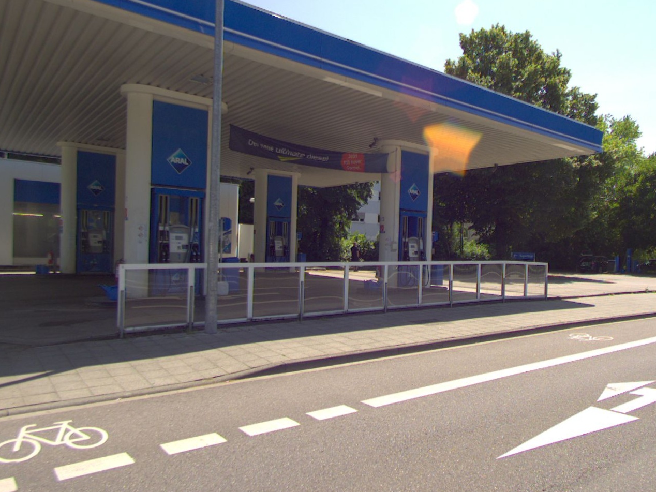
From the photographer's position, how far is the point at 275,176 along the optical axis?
78.5 feet

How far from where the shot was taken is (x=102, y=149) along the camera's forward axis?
64.6 feet

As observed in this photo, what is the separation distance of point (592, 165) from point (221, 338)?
1151 inches

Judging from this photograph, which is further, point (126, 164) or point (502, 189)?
point (502, 189)

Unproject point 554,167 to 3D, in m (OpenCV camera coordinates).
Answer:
(13.38, -4.44, 29.33)

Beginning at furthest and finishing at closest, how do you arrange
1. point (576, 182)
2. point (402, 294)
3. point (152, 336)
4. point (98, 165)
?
1. point (576, 182)
2. point (98, 165)
3. point (402, 294)
4. point (152, 336)

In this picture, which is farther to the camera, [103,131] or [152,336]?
[103,131]

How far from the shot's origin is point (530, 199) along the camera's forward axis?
30392 mm

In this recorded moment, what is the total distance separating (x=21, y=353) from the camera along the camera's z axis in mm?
7044

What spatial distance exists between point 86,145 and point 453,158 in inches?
529

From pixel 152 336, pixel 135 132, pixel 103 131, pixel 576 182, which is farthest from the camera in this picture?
pixel 576 182

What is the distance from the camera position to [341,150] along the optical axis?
18563mm

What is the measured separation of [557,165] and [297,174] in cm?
1577

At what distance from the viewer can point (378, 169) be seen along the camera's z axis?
15.9 m

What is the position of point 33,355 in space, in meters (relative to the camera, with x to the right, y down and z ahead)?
(-3.80, 1.37, 6.99)

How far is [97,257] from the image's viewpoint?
780 inches

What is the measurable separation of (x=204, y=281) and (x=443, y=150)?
9.47 m

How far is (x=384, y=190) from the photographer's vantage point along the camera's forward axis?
1627cm

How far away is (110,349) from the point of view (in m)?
7.32

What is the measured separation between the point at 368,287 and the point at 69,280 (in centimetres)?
1064

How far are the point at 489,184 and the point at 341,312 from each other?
24418 millimetres

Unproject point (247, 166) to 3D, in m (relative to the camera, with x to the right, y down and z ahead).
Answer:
(-3.55, -3.39, 23.35)

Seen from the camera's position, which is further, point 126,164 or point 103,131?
point 103,131
